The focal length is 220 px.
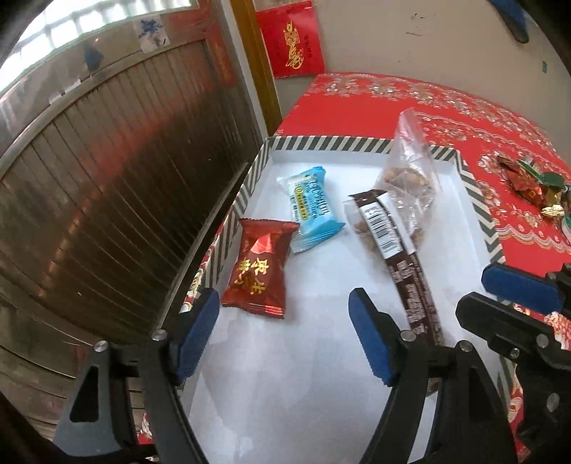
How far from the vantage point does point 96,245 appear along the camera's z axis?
24.5cm

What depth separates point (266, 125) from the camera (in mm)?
669

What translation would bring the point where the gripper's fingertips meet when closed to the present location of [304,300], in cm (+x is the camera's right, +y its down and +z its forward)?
(1.6, 1.2, 2.4)

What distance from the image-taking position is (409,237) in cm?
11.9

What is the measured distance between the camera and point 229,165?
1.850 ft

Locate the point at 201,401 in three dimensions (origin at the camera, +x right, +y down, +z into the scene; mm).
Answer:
(-59, 120, 117)

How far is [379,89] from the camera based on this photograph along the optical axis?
0.387 metres

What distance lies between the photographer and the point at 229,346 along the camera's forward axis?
0.142m

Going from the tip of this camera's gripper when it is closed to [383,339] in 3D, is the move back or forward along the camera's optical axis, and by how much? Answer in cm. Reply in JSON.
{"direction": "back", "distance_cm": 5.9}

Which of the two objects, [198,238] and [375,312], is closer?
[375,312]

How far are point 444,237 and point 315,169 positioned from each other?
142mm

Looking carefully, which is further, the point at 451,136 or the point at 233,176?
the point at 233,176

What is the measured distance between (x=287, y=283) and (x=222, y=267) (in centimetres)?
5.1

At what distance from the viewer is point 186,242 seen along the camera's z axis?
0.452m

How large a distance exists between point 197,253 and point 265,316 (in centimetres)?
37.5

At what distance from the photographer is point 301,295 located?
0.157 m

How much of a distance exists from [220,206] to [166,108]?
0.928 feet

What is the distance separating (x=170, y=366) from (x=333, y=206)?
0.180 meters

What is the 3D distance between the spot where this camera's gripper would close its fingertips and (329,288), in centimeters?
4.3

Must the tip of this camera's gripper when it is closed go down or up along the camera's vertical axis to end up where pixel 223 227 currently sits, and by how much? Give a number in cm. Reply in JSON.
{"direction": "up", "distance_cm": 4.1}

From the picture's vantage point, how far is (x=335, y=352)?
0.129 meters

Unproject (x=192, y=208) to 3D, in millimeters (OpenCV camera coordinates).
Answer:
(-200, -60, 457)

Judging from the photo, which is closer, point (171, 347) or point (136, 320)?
point (171, 347)

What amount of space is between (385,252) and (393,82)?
21.81 inches

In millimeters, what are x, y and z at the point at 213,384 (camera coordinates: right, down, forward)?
(-50, 107, 125)

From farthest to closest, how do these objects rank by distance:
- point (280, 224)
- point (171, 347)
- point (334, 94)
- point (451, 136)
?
1. point (334, 94)
2. point (451, 136)
3. point (280, 224)
4. point (171, 347)

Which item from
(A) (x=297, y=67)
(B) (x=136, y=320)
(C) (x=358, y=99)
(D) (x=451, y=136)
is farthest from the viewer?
(A) (x=297, y=67)
